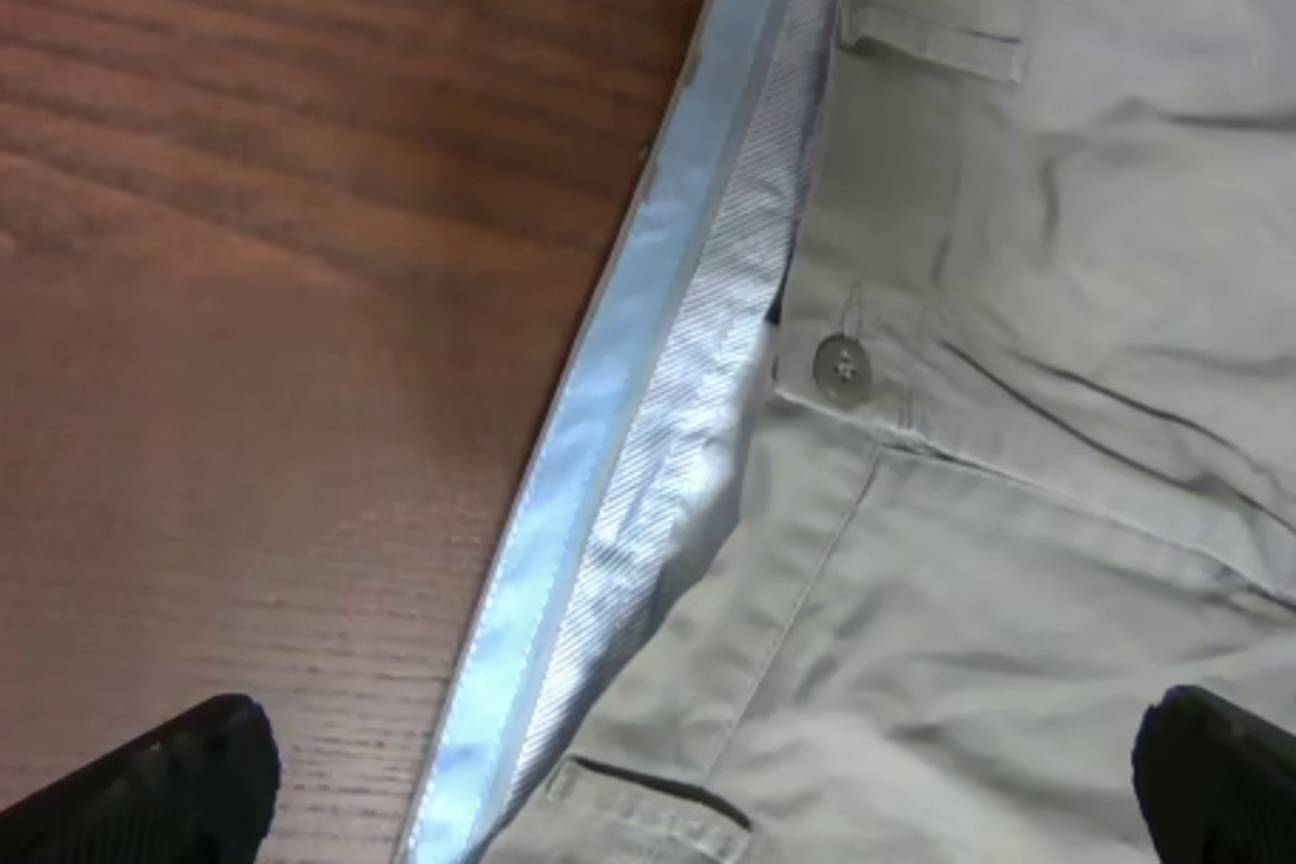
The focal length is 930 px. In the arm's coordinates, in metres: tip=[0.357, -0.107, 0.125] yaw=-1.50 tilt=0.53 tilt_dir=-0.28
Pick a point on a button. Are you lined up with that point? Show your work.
Button: at (845, 368)
Spot straight below the gripper: (599, 574)
Error right in the image ≈ 0.062 m
Error up in the image ≈ 0.052 m
Image right, in the arm's axes = (cos(yaw), sin(yaw)) = (cos(-1.50), sin(-1.50)) = (0.071, -0.997)
Image up, in the arm's axes = (-sin(yaw), cos(yaw)) = (0.997, 0.071)
Move = error right × image right + error up × image up = 0.062 × (0.071, -0.997) + 0.052 × (0.997, 0.071) = (0.056, -0.058) m
Goal = tip + move = (0.357, -0.107) + (0.056, -0.058) = (0.413, -0.165) m
Distance to move = √(0.056² + (-0.058)²) = 0.081 m
Lined up (within 0.02 m)? 0.081 ≥ 0.02, so no
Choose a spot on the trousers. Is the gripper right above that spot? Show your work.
Trousers: at (1186, 436)
Spot straight below the gripper: (599, 574)
Error right in the image ≈ 0.160 m
Error up in the image ≈ 0.035 m
Image right, in the arm's axes = (cos(yaw), sin(yaw)) = (cos(-1.50), sin(-1.50)) = (0.071, -0.997)
Image up, in the arm's axes = (-sin(yaw), cos(yaw)) = (0.997, 0.071)
Move = error right × image right + error up × image up = 0.160 × (0.071, -0.997) + 0.035 × (0.997, 0.071) = (0.046, -0.157) m
Goal = tip + move = (0.357, -0.107) + (0.046, -0.157) = (0.403, -0.264) m
Distance to move = √(0.046² + (-0.157)²) = 0.164 m
Lined up (within 0.02 m)? 0.164 ≥ 0.02, so no
